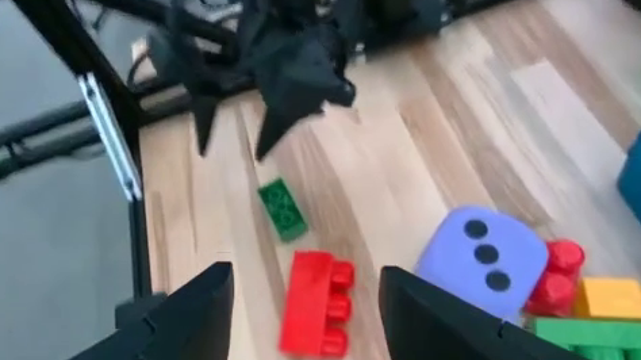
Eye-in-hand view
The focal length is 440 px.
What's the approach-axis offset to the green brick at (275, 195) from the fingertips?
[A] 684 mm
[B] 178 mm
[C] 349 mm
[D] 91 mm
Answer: C
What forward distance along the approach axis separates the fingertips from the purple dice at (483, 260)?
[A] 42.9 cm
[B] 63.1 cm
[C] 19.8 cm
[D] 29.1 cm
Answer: C
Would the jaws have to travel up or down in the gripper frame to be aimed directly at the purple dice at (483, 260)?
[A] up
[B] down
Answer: B
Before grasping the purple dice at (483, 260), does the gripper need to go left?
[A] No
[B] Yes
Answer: A
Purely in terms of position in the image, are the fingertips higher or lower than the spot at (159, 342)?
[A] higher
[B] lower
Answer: A
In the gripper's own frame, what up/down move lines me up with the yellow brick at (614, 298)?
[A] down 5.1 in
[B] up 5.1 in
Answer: A
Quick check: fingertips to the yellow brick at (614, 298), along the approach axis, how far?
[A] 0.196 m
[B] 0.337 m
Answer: A
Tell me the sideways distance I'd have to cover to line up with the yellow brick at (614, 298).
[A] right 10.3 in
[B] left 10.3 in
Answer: A
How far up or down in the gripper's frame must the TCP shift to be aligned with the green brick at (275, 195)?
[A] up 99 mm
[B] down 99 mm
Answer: B
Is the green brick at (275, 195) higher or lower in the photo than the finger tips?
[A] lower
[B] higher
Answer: B
